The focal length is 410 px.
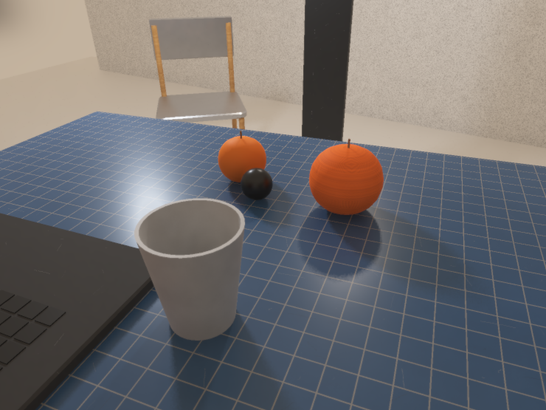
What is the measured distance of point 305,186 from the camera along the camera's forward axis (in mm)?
541

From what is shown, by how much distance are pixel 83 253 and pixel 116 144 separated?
0.326 metres

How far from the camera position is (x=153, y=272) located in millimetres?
283

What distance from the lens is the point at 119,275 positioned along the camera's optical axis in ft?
1.213

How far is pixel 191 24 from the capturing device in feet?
6.951

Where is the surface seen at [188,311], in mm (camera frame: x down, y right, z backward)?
(77, -61, -297)

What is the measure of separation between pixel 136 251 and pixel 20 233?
13.7cm

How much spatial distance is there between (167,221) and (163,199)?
0.197 m

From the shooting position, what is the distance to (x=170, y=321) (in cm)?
31.9

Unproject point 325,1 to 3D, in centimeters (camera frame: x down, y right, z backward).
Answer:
(-77.7, 19.9, -156.5)

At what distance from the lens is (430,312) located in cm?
34.1

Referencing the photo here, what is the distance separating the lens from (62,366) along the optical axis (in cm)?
28.6

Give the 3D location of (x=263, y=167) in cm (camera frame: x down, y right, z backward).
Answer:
(-4.9, -1.3, -53.5)

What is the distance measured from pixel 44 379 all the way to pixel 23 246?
0.596ft

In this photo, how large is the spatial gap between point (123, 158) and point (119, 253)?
10.70 inches

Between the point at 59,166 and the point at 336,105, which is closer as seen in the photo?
the point at 59,166

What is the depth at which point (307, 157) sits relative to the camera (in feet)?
2.042

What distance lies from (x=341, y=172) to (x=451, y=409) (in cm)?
23.9

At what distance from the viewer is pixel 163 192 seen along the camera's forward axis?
0.532 meters
